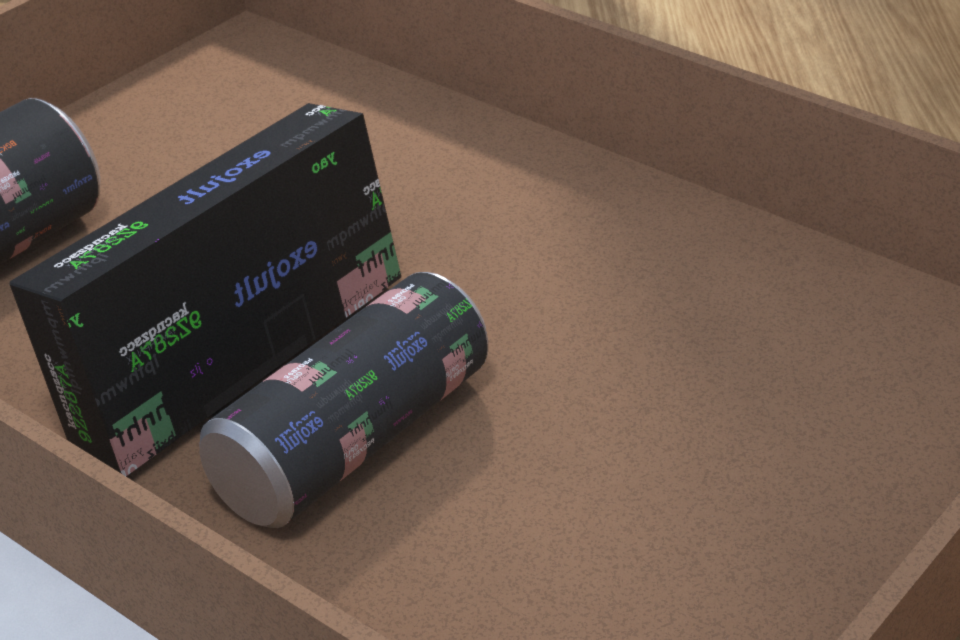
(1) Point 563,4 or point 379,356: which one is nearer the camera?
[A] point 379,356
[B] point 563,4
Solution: A
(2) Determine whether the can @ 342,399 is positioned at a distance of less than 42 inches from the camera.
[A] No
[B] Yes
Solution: B
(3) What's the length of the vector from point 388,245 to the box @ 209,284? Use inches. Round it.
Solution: 4 inches
